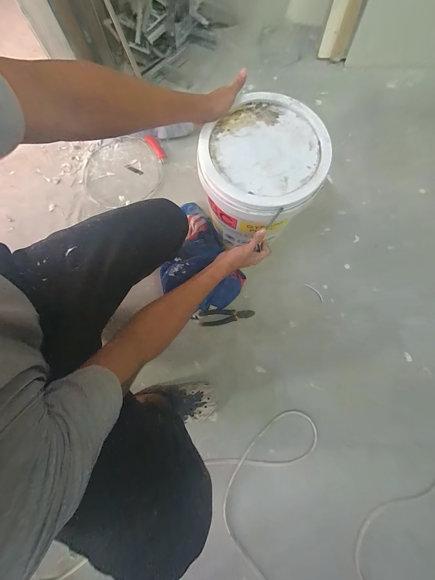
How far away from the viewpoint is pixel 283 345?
31.13 inches

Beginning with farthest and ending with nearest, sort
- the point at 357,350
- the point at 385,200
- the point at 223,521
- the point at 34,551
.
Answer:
the point at 385,200, the point at 357,350, the point at 223,521, the point at 34,551

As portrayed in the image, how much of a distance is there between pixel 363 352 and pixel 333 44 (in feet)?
4.189

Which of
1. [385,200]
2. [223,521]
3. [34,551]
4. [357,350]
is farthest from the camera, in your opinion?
[385,200]

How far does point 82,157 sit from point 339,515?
1.552m

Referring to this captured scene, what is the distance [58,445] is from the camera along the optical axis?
0.751ft

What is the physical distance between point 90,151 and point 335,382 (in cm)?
127.5

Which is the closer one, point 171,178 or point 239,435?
point 239,435

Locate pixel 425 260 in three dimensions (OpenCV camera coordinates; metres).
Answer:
(0.770, -0.110, 0.833)

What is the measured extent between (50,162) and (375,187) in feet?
4.404

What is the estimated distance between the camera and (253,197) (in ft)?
1.573

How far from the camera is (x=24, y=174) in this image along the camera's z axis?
36.58 inches

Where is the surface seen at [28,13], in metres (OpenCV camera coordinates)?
(-0.491, -0.716, 0.584)

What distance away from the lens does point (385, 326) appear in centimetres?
78.3

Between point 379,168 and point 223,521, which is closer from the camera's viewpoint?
point 223,521

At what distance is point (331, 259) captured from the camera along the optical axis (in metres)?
0.841

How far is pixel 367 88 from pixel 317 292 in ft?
3.031

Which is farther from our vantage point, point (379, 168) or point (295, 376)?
point (379, 168)

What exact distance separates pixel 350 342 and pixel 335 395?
0.626ft

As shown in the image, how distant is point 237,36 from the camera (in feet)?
3.409

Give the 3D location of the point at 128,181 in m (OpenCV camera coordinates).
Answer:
(-0.350, -0.427, 0.890)

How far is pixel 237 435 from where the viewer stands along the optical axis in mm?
713

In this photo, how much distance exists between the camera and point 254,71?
1.011 m
